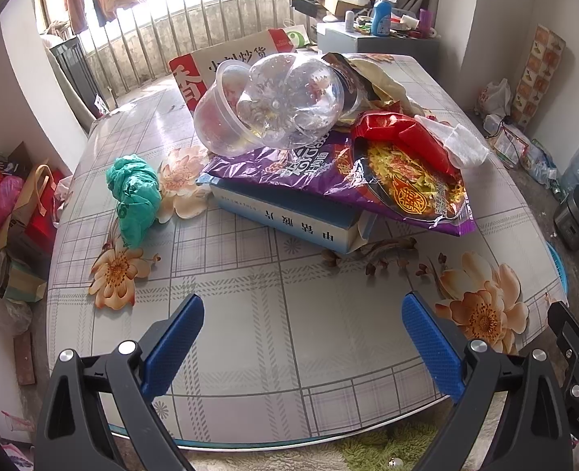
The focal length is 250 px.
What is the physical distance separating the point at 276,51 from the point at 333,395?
37.5 centimetres

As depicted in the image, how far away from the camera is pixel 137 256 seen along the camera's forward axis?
21.3cm

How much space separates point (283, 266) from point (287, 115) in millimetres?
113

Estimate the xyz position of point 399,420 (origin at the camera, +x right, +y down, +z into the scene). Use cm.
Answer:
(7.3, 13.0, 12.5)

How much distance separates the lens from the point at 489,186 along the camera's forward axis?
222mm

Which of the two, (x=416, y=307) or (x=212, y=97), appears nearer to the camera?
(x=416, y=307)

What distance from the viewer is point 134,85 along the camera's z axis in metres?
1.706

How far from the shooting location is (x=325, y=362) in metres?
0.154

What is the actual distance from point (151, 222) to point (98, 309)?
0.352 ft

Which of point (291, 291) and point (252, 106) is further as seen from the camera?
point (291, 291)

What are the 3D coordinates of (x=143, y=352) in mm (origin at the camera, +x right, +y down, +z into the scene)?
(-51, 40, 68)

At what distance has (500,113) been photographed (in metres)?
0.924

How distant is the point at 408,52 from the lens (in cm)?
85.0

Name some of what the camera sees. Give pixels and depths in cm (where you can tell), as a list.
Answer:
- clear plastic bottle [294, 99]
- crumpled green plastic bag [134, 196]: 18.7 cm

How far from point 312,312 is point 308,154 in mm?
116

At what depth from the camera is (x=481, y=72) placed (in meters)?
0.857

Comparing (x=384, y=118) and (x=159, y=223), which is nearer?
(x=384, y=118)

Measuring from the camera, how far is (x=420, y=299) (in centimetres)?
9.7
